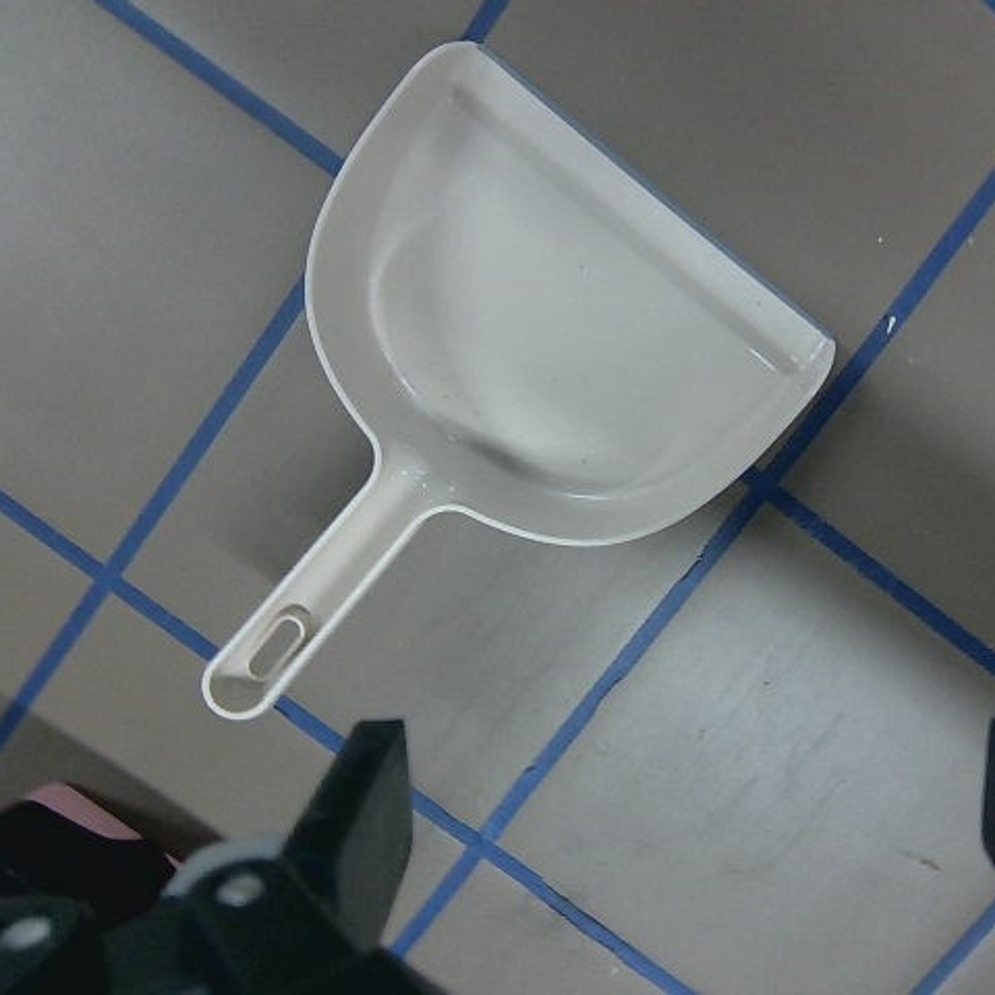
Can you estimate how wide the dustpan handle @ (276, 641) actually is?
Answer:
3 centimetres
